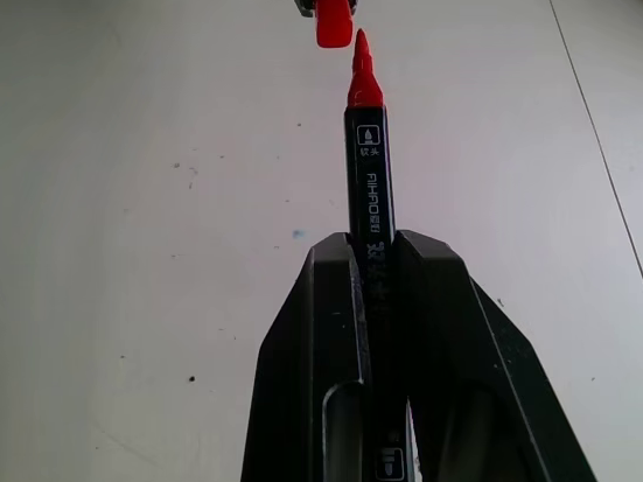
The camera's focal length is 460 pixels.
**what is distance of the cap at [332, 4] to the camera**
It's 13.2 centimeters away.

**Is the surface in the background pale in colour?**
Yes, it is pale

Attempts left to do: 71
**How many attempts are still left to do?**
There are 71 attempts left to do.

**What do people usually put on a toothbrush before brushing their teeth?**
Toothpaste

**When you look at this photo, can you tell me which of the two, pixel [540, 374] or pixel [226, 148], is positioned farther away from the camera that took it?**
Looks like pixel [226, 148].

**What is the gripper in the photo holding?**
The gripper is holding a black marker with a red tip.

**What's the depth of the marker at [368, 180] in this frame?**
Its depth is about 9.4 centimeters.

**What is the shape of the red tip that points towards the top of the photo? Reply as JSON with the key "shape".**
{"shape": "cone"}

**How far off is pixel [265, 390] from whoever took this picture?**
Around 6.1 centimeters.

